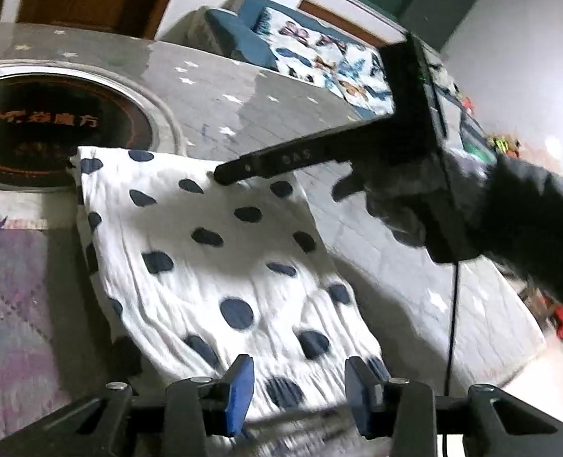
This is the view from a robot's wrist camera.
Query: Give the pixel coordinates of a polka-dot cloth. Don't guess: give "missing" if it isn't shown.
Result: 214,264
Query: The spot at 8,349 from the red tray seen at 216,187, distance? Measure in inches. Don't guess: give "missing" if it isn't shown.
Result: missing
